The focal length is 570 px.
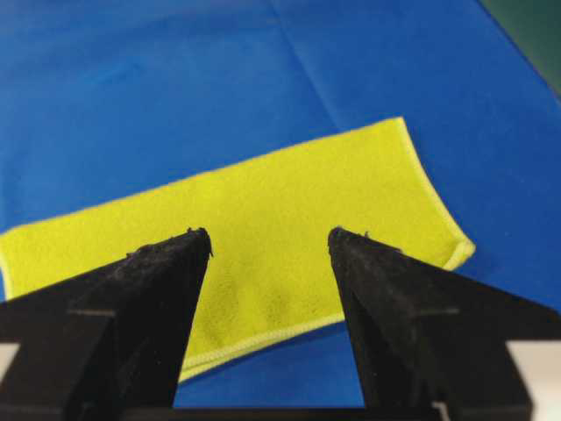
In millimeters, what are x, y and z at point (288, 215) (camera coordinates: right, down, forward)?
(8, -2, 410)

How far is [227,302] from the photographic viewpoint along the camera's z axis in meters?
0.37

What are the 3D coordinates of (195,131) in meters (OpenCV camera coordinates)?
(-0.069, -0.074, 0.481)

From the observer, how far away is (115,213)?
42.2 cm

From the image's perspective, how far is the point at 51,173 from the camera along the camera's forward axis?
18.43 inches

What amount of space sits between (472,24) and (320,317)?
33.5 cm

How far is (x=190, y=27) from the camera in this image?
571 millimetres

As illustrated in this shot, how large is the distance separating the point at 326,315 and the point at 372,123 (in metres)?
0.18

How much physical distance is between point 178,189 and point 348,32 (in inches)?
9.40

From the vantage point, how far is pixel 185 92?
51.2 cm

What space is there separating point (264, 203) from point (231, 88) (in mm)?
143

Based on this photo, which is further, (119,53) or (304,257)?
(119,53)

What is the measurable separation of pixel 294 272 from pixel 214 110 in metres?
0.18

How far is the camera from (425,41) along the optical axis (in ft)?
1.72

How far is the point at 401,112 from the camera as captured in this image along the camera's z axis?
471 millimetres

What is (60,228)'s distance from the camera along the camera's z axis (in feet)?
1.38

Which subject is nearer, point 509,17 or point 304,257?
point 304,257

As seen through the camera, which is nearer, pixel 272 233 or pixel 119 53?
pixel 272 233

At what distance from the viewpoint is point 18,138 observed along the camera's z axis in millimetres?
498

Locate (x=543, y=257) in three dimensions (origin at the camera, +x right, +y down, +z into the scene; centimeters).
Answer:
(17.6, 2.6, 37.6)
